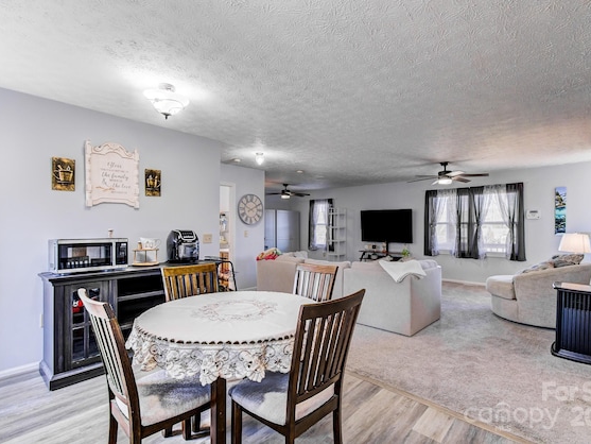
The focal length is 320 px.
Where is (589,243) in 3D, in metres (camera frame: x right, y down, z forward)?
(4.77, 0.35, 4.86)

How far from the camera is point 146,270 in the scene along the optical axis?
3.04 meters

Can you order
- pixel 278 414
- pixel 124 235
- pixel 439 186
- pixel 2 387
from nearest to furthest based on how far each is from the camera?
pixel 278 414
pixel 2 387
pixel 124 235
pixel 439 186

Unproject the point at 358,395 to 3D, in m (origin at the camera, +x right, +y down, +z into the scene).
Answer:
(0.49, 1.34, 2.42)

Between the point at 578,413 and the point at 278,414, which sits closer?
the point at 278,414

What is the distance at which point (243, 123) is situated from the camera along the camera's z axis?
3.50 meters

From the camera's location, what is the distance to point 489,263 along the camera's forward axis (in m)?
6.42

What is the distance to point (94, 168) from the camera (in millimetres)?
3201

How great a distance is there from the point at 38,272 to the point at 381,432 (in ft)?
10.1

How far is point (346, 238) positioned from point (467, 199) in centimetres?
343

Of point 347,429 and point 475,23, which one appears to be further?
point 347,429

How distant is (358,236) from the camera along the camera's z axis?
28.9ft

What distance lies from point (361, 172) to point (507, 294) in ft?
11.5

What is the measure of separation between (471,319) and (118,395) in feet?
14.0

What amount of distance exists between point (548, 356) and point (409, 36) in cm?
325

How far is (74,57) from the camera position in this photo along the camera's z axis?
2205 mm

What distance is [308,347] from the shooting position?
1.40 m

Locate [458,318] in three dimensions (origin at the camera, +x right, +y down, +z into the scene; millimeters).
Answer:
(2284, 1341, 4280)

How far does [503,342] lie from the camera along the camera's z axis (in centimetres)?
337

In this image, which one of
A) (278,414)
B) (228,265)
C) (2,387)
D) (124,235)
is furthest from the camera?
(228,265)

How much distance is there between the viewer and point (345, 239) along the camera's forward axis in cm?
907

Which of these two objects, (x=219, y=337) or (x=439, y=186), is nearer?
(x=219, y=337)

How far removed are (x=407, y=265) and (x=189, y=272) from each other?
246 centimetres
